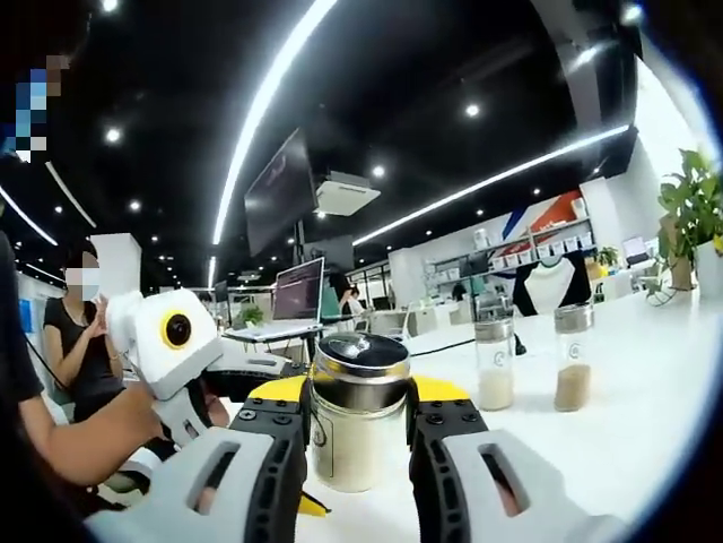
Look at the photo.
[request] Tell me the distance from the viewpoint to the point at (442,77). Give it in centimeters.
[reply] 174.4 cm
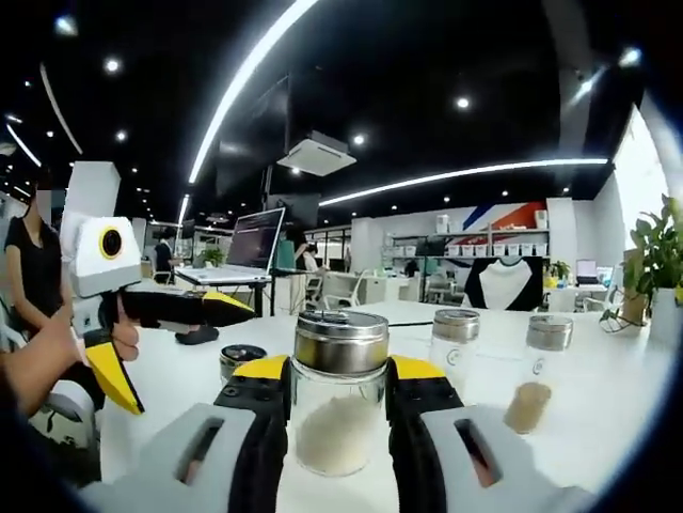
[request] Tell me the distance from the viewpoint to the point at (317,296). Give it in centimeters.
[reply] 424.8 cm
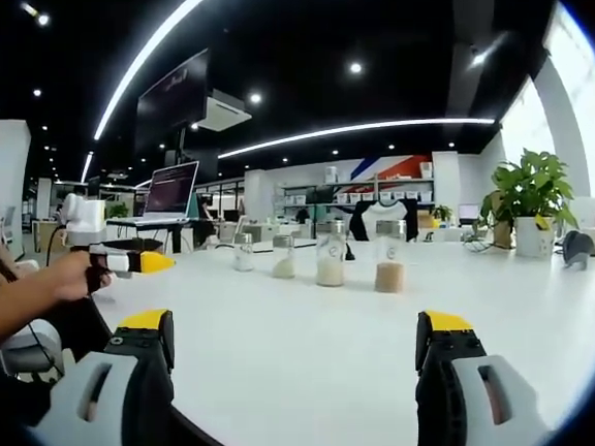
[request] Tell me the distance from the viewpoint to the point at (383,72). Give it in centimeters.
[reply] 240.2 cm
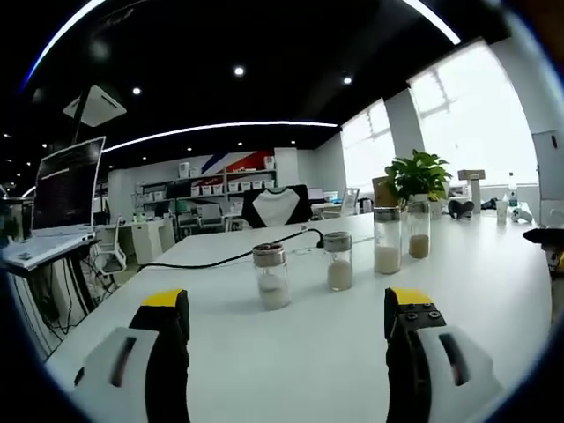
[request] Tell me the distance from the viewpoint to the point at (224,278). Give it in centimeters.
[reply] 35.6 cm
